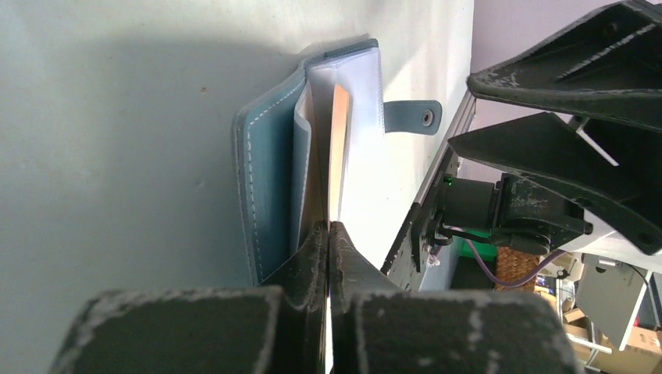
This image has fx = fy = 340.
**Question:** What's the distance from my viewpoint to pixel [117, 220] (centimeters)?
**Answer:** 8.6 centimeters

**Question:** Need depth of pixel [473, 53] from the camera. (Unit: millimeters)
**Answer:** 605 millimeters

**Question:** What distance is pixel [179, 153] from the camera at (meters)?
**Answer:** 0.099 meters

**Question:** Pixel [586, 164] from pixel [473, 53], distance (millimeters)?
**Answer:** 487 millimeters

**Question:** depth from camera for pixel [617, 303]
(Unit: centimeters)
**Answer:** 85.3 centimeters

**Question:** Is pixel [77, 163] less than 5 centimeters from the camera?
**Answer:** no

